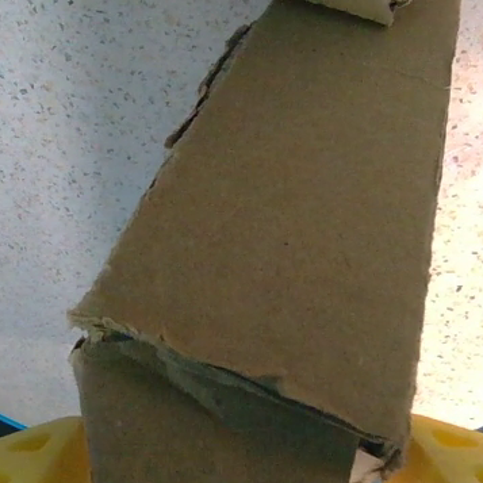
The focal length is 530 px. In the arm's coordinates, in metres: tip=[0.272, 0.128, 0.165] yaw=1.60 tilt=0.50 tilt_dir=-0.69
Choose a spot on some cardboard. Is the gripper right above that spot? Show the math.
Cardboard: at (311, 215)
Going straight down, the gripper lands at: (379, 44)
Gap right in the image ≈ 0.003 m
Gap up in the image ≈ 0.027 m (measured in the arm's xy plane; from this camera angle, the point appears below the landing spot)
Image right, in the arm's axes = (cos(yaw), sin(yaw)) = (cos(1.60), sin(1.60)) = (-0.029, 1.000)
Image up, in the arm's axes = (-sin(yaw), cos(yaw)) = (-1.000, -0.029)
Move = gap right × image right + gap up × image up = 0.003 × (-0.029, 1.000) + 0.027 × (-1.000, -0.029) = (-0.027, 0.002) m
New position = tip + move = (0.272, 0.128) + (-0.027, 0.002) = (0.245, 0.130) m
Distance to move = √((-0.027)² + 0.002²) = 0.027 m
Lined up (within 0.02 m)? 0.027 ≥ 0.02, so no
